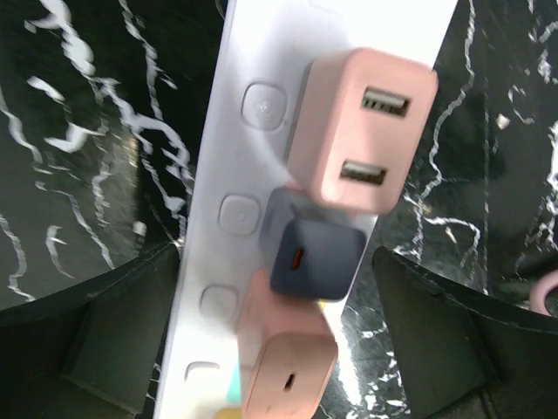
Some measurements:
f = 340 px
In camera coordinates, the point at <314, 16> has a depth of 10.9 cm.
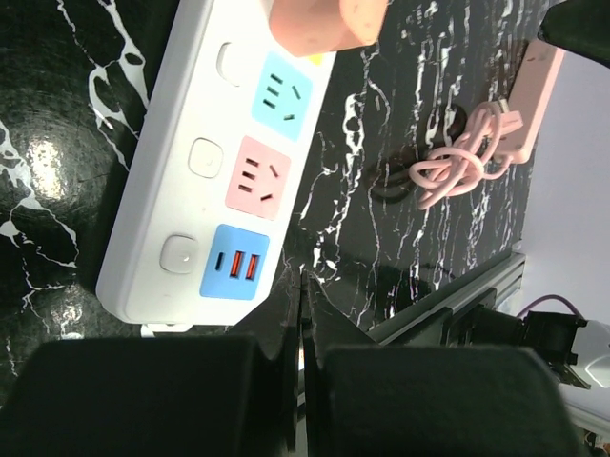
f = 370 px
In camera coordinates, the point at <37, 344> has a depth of 14.9 cm.
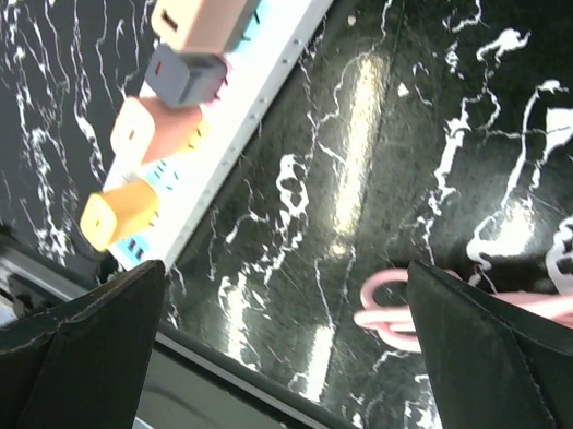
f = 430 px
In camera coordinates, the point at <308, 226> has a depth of 30.0 cm.
